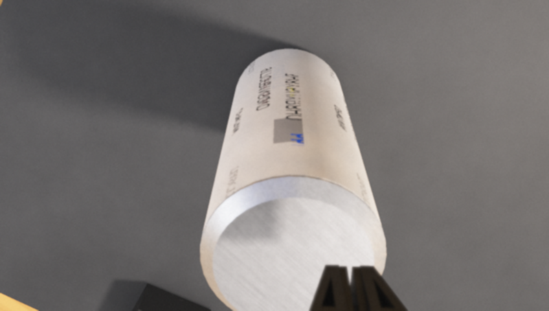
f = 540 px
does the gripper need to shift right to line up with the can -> no
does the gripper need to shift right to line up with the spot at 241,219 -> no
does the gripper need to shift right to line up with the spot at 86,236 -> no
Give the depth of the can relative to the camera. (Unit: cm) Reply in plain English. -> Roughly 14.0 centimetres from the viewpoint.
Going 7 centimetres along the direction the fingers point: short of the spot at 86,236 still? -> yes
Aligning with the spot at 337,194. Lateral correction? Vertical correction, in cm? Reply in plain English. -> Go 0.0 centimetres to the left and 1.1 centimetres up.
